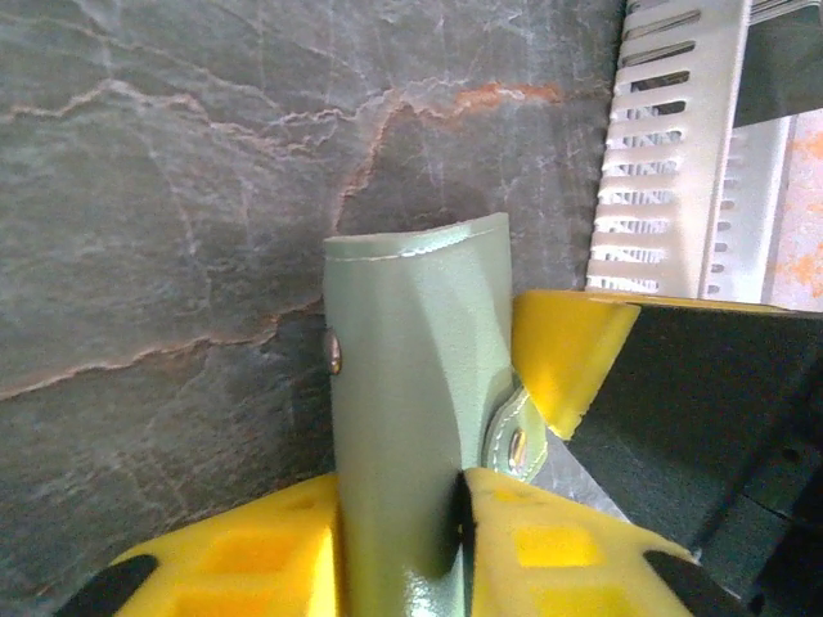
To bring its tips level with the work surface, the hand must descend 18 mm.
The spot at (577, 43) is 0 mm above the work surface.
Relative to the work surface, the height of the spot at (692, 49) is 27 mm.
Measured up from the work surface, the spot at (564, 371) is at 27 mm.
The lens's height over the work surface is 77 mm.
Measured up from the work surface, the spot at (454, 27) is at 0 mm.
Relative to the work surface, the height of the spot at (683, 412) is 51 mm.
